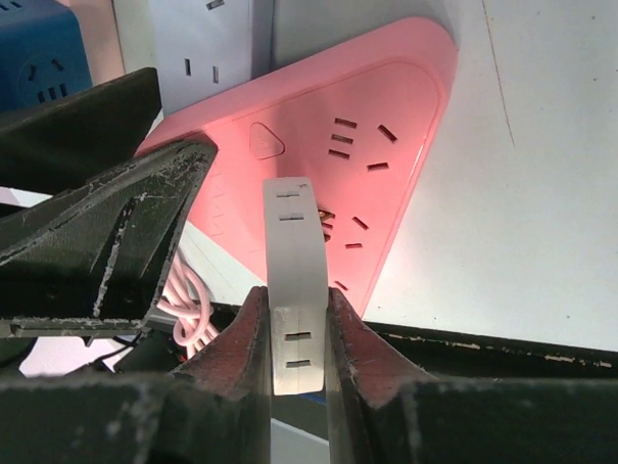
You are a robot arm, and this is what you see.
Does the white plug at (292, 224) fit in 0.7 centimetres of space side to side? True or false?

false

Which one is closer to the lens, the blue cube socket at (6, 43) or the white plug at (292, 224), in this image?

the white plug

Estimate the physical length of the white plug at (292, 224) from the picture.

roughly 7.2 centimetres

